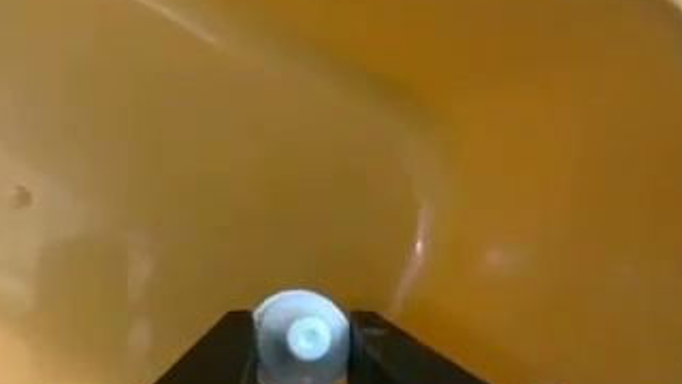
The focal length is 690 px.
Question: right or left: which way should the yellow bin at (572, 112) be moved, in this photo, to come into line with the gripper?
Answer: left

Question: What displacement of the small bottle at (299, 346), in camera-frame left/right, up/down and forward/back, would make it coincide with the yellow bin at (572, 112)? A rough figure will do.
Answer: right: 4 cm, up: 4 cm and forward: 1 cm

